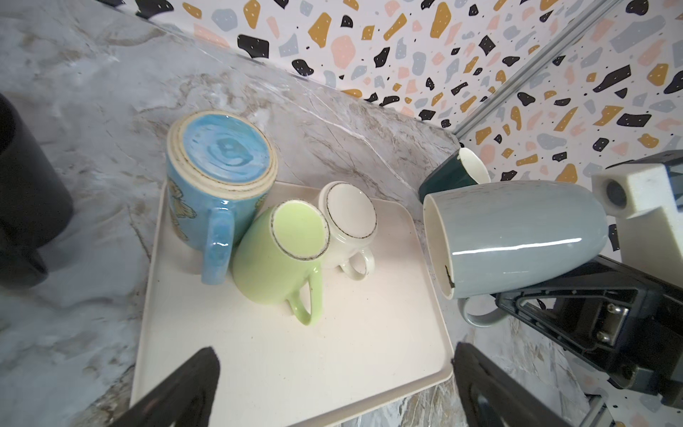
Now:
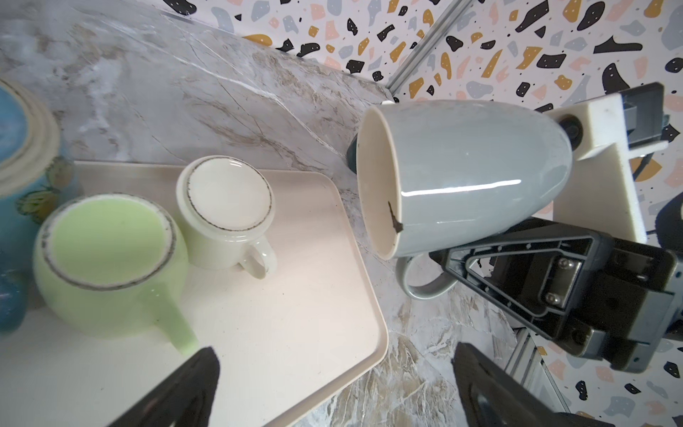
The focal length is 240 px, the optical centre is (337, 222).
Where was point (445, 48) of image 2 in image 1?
[515, 102]
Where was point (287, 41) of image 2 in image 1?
[374, 94]
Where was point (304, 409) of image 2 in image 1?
[381, 401]
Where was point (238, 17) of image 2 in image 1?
[341, 77]
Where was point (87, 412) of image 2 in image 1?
[244, 351]
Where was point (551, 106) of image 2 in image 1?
[633, 162]
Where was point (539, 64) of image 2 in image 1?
[620, 122]
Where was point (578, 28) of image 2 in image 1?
[665, 91]
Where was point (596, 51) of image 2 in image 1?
out of view
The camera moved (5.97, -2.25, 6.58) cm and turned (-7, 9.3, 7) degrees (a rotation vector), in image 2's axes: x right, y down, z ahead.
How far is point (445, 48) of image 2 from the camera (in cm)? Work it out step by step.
Same point in image 1: (515, 102)
Lens distortion: small, but non-square pixels can throw off triangulation
Depth ≈ 63.6 cm
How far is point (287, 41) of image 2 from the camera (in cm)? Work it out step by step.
Same point in image 1: (374, 94)
Lens distortion: small, but non-square pixels can throw off triangulation
Depth ≈ 49.9 cm
